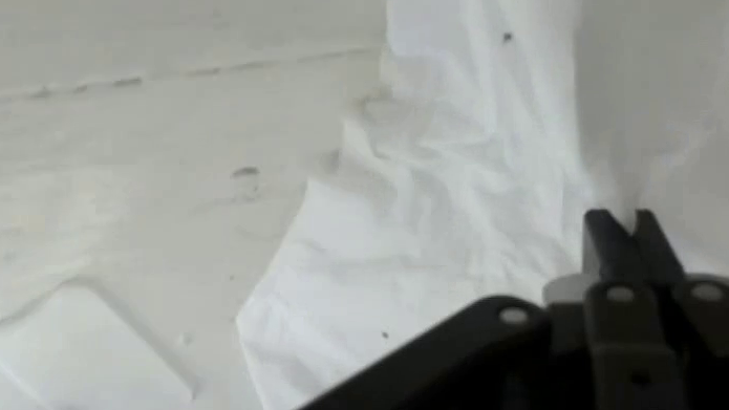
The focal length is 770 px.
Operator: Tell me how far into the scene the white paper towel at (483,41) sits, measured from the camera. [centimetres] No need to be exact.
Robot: 18 cm or so.
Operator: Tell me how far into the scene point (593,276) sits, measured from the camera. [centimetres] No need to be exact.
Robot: 14 cm or so.
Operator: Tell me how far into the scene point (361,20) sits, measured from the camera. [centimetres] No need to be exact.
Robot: 20 cm or so.
